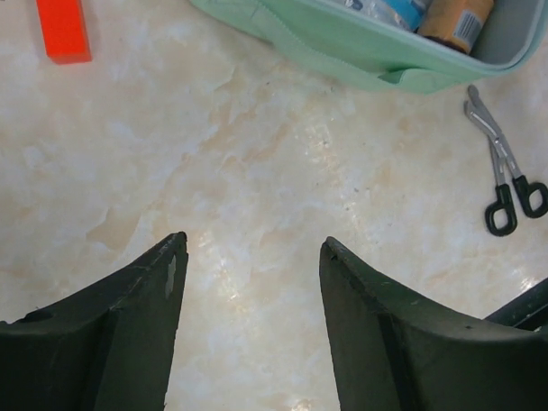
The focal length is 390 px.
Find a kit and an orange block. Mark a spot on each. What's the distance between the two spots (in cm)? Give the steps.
Kit: pixel (348, 50), depth ≈ 27.7 cm
Orange block: pixel (61, 21), depth ≈ 25.9 cm
Offset across the image ≈ 19.7 cm
Depth offset = 27.7 - 25.9 = 1.8 cm
Distance = sqrt(offset across the image^2 + depth offset^2) = sqrt(19.7^2 + 1.8^2) = 19.8 cm
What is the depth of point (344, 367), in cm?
10.7
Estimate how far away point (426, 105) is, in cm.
34.6
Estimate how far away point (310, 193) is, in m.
0.33
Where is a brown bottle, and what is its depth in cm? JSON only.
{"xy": [459, 11], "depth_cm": 28.9}
